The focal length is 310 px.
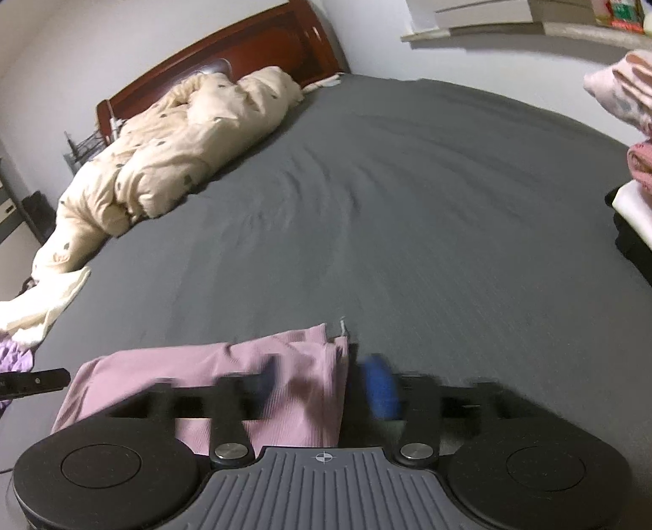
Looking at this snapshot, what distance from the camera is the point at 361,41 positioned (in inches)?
44.25

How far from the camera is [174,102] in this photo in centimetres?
101.6

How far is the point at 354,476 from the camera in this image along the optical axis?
0.157ft

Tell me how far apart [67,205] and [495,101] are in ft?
3.33

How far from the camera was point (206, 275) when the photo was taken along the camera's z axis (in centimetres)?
34.3

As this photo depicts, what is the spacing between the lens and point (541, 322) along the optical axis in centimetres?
15.3

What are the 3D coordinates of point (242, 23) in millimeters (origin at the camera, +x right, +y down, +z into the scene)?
(-466, -1376, 1348)

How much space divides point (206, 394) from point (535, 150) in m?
0.38

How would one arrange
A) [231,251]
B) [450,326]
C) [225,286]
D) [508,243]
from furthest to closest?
[231,251], [225,286], [508,243], [450,326]

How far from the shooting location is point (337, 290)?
243 mm

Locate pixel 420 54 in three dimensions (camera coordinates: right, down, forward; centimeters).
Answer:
(25.9, -58.0, 69.4)

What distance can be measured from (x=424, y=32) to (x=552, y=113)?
0.42 m

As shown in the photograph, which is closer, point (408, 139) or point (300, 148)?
point (408, 139)

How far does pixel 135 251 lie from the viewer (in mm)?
540

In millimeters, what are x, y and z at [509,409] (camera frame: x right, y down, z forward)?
(48, 37, 65)

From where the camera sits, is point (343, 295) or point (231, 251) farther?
point (231, 251)

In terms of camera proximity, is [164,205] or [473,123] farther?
[164,205]

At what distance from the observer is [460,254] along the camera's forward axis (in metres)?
0.22

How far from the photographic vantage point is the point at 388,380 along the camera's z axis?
92mm

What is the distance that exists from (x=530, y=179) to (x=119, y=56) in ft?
7.27

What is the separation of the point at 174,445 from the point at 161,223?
643 mm

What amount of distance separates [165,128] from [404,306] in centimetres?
94.5

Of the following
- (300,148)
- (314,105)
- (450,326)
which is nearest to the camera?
(450,326)
